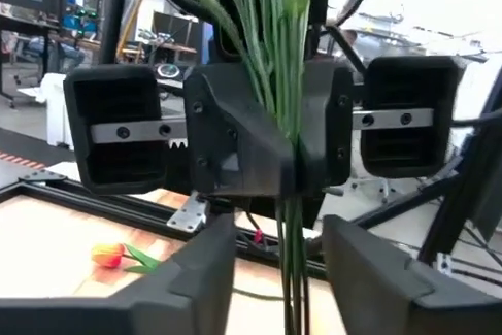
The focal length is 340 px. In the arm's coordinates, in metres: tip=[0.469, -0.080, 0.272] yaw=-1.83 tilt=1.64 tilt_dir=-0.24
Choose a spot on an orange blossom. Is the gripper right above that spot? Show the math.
Orange blossom: at (108, 254)
Where the gripper would land: (281, 228)
Error right in the picture ~ -0.155 m
Error up in the picture ~ 0.318 m (measured parallel to the ground, though from here the point appears below the landing spot)
Picture right, in the arm's axes = (cos(yaw), sin(yaw)) = (cos(-1.83), sin(-1.83)) = (-0.256, -0.967)
Picture up, in the arm's axes = (-sin(yaw), cos(yaw)) = (0.967, -0.256)
Move = error right * picture right + error up * picture up = -0.155 * (-0.256, -0.967) + 0.318 * (0.967, -0.256) = (0.347, 0.068) m
Goal = tip + move = (0.469, -0.080) + (0.347, 0.068) = (0.816, -0.012) m
Distance to move = sqrt(0.347**2 + 0.068**2) = 0.354 m
Lined up (within 0.02 m)? 0.354 >= 0.02, so no
